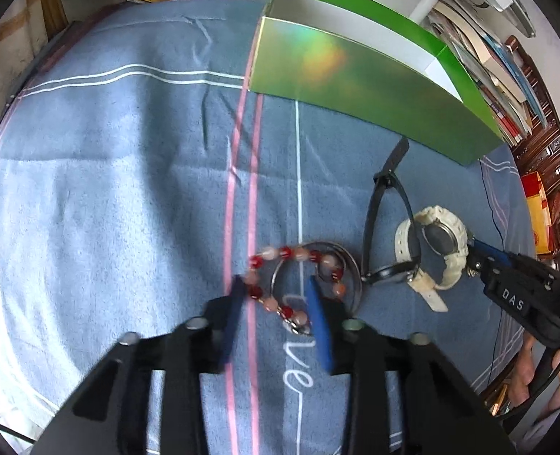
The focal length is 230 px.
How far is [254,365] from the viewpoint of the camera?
0.118 meters

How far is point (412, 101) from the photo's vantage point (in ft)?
0.478

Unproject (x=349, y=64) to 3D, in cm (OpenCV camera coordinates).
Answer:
(5.0, -11.5, 12.6)

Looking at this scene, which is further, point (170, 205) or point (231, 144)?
point (231, 144)

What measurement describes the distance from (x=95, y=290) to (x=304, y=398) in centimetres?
15.1

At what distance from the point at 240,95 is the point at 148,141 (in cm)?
8.2

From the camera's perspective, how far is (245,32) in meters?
0.189

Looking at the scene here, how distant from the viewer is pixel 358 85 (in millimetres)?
144

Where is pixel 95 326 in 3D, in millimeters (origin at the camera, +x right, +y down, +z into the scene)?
(-117, 64, 99)

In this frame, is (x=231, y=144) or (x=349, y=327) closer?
(x=349, y=327)

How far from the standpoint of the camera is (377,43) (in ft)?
0.779

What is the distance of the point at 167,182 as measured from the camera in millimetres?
131

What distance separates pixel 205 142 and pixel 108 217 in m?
0.084

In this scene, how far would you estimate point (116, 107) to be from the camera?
133mm

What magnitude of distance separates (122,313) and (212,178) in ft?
0.341

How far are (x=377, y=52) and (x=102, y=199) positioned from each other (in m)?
0.210

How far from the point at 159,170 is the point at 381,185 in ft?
0.507

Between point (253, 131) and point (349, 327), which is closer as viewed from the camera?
point (349, 327)

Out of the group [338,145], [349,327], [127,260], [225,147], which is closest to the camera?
[349,327]

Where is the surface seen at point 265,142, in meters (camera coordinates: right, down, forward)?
(-0.010, -0.061, 0.156)

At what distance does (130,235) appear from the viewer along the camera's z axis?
0.118 metres

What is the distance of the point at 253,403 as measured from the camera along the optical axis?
0.110m

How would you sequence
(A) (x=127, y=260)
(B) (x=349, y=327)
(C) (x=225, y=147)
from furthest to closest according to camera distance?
(C) (x=225, y=147), (A) (x=127, y=260), (B) (x=349, y=327)
